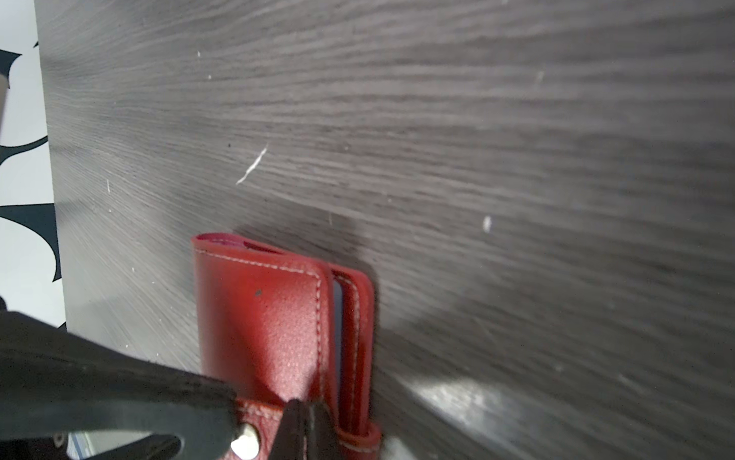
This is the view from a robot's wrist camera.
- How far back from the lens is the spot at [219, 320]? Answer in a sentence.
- It's roughly 4.2 inches from the lens.
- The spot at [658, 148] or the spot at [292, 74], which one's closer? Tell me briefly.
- The spot at [658, 148], I think.
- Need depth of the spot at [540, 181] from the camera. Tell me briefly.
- Looks like 2.7 inches.
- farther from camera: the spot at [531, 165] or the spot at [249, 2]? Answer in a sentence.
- The spot at [249, 2] is the more distant one.
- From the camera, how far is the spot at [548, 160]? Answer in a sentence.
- I'd estimate 2.7 inches.
